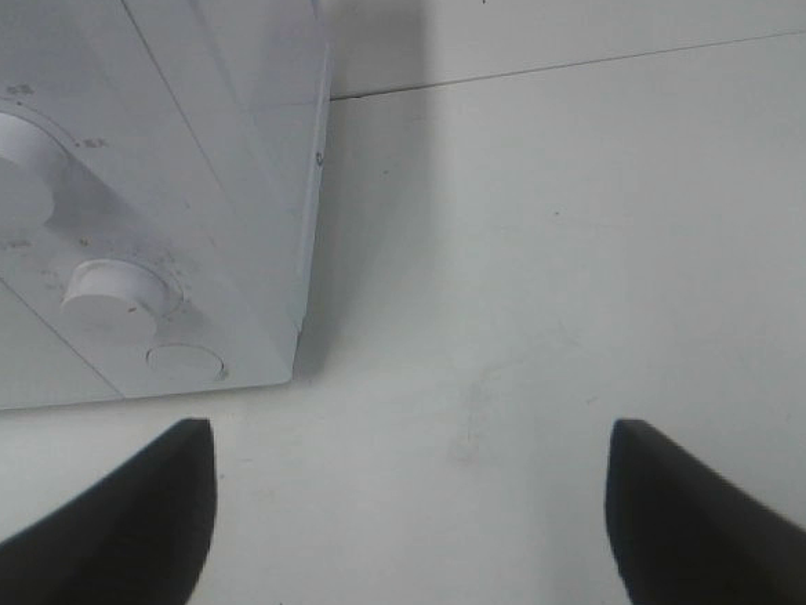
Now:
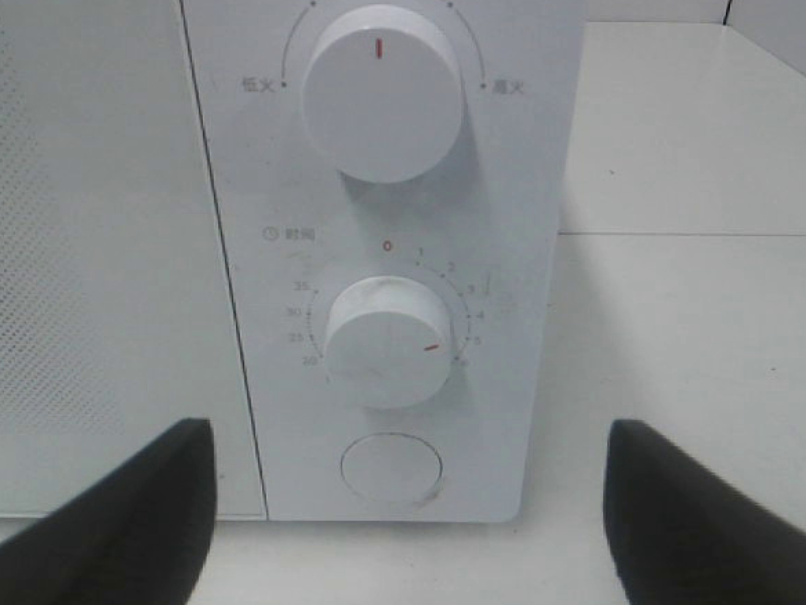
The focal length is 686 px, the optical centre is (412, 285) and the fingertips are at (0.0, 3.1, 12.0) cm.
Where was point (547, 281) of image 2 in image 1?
[213, 248]
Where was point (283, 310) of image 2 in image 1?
[43, 285]
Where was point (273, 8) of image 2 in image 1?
out of view
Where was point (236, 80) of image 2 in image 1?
out of view
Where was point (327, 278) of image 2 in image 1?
[57, 265]
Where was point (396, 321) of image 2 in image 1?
[97, 299]
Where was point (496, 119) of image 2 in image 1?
[98, 161]
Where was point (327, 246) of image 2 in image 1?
[43, 248]
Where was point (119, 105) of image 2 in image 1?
out of view
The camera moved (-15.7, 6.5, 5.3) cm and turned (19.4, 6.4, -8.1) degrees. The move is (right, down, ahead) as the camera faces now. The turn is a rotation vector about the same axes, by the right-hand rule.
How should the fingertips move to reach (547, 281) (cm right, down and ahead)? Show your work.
In image 1: (213, 248)
Lens distortion: small
Without the rotation = (213, 248) rotated by (-19.4, -6.4, 8.1) degrees = (109, 452)
Shift in x = 109 - 547 = -438 px
Pixels from centre = 109 - 412 = -303 px
Depth = (focal length * move right - pixels from centre * move ahead) / shift = (686 * (-15.7) - (-303) * 5.3) / (-438) = (-10770.2 - (-1605.9)) / (-438) = -9164.3 / (-438) = 20.9 cm
Right of the camera = (x - centre x) * depth / focal length = (547 - 412) * 20.9 / 686 = 4.1 cm
Down from the camera = (y - centre y) * depth / focal length = (281 - 285) * 20.9 / 686 = -0.1 cm
Offset = (right, down, depth) - fingertips = (4.1, -0.1, 20.9) - (0.0, 3.1, 12.0) = (4.1, -3.2, 8.9) cm
Between the fingers? no
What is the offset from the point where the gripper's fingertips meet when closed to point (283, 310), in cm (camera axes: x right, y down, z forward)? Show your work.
In image 1: (43, 285)
Lens distortion: small
Without the rotation = (43, 285) rotated by (-19.4, -6.4, 8.1) degrees = (-97, 468)
Shift in x = -97 - 283 = -380 px
Pixels from centre = -97 - 412 = -509 px
Depth = (focal length * move right - pixels from centre * move ahead) / shift = (686 * (-15.7) - (-509) * 5.3) / (-380) = (-10770.2 - (-2697.7)) / (-380) = -8072.5 / (-380) = 21.2 cm
Right of the camera = (x - centre x) * depth / focal length = (283 - 412) * 21.2 / 686 = -4.0 cm
Down from the camera = (y - centre y) * depth / focal length = (310 - 285) * 21.2 / 686 = 0.8 cm
Offset = (right, down, depth) - fingertips = (-4.0, 0.8, 21.2) - (0.0, 3.1, 12.0) = (-4.0, -2.3, 9.2) cm
Between the fingers? no
